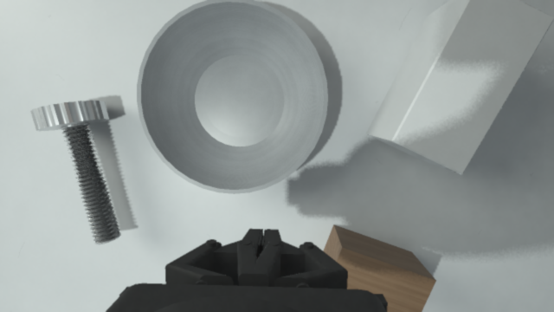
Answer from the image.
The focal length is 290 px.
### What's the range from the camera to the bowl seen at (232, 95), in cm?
23.8 centimetres

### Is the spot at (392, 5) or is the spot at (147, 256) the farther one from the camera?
the spot at (147, 256)

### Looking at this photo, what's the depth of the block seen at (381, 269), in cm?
21.0 centimetres

